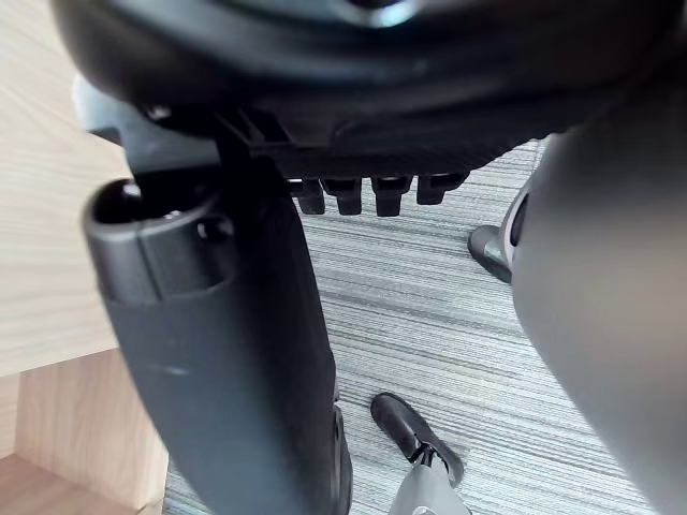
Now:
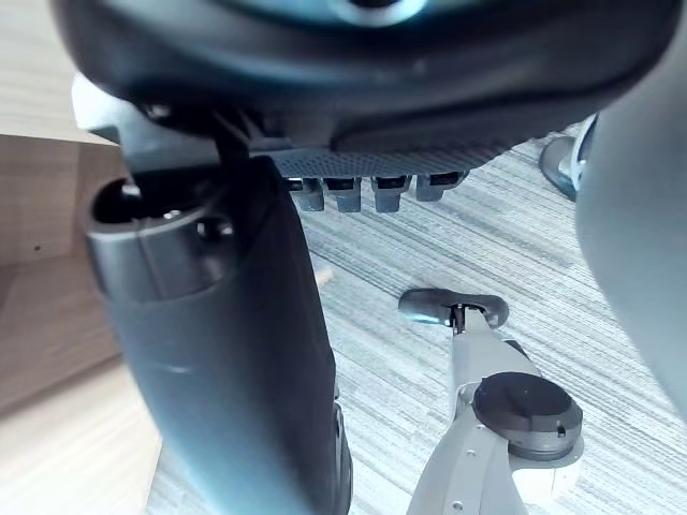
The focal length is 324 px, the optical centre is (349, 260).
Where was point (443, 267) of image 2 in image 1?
[414, 366]
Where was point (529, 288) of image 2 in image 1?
[501, 366]
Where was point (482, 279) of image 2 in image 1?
[455, 368]
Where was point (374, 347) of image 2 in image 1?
[369, 476]
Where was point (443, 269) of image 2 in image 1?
[415, 368]
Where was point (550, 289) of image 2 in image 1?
[520, 362]
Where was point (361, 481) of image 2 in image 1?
out of view
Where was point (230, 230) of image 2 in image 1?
on the gripper
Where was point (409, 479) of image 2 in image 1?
out of view
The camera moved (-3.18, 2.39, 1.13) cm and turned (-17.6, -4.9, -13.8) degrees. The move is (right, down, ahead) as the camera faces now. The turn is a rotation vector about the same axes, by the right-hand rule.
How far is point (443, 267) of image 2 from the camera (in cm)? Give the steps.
Same point in image 1: (414, 366)
Lens distortion: small
Corrected for the turn = (414, 366) rotated by (17.6, 4.9, 13.8) degrees = (424, 280)
Shift in x = 424 - 443 = -19 px
Pixels from centre = 424 - 349 = 75 px
Depth = (focal length · move right - pixels from centre · move ahead) / shift = (324 · (-3.18) - 75 · 1.13) / (-19) = (-1030.32 - 84.75) / (-19) = -1115.07 / (-19) = 58.7 cm
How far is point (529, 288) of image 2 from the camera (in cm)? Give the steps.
Same point in image 1: (501, 366)
Lens distortion: small
Corrected for the turn = (501, 366) rotated by (17.6, 4.9, 13.8) degrees = (507, 301)
Shift in x = 507 - 529 = -22 px
Pixels from centre = 507 - 349 = 158 px
Depth = (focal length · move right - pixels from centre · move ahead) / shift = (324 · (-3.18) - 158 · 1.13) / (-22) = (-1030.32 - 178.54) / (-22) = -1208.86 / (-22) = 54.9 cm
